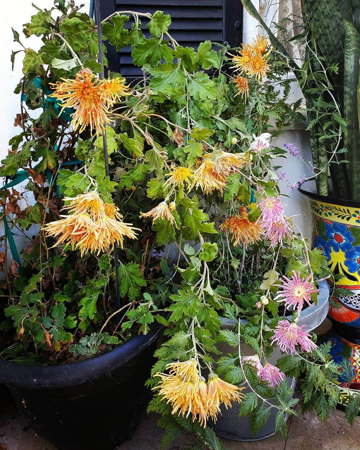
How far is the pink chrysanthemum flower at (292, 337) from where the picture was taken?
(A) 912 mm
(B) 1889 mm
(A) 912 mm
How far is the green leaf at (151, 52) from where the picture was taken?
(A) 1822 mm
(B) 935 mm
(B) 935 mm
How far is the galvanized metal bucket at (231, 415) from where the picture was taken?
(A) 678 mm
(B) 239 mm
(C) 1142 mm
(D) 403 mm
(C) 1142 mm
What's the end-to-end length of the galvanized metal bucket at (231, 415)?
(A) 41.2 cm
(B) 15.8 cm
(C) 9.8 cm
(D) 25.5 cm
(A) 41.2 cm
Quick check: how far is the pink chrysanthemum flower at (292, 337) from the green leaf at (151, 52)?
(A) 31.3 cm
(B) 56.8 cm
(B) 56.8 cm
